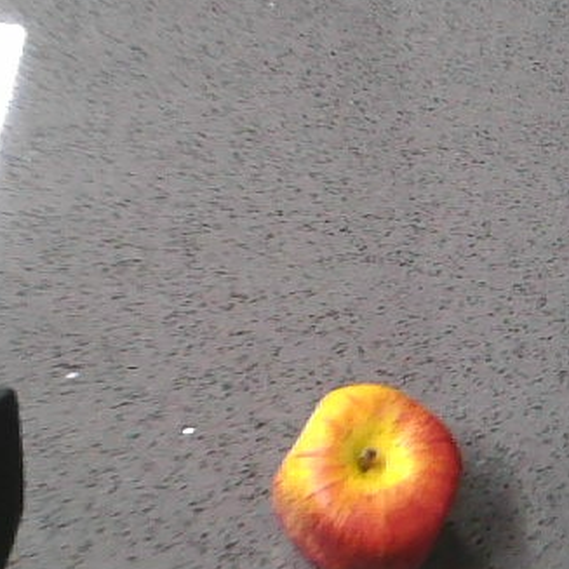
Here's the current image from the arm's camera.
For this image, determine the depth of the apple at x=369, y=474. [cm]
31.2 cm
What gripper opening do I need for the apple at x=369, y=474 (cm)?
5.9 cm
